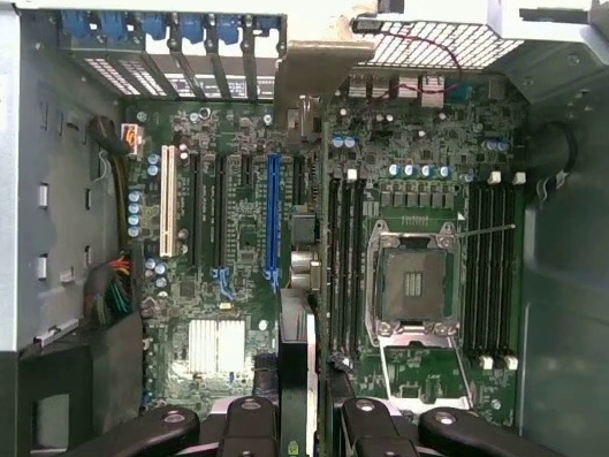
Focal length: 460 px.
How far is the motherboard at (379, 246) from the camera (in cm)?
37.4
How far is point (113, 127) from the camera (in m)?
0.33
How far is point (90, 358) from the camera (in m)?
0.25
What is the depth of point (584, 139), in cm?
30.1
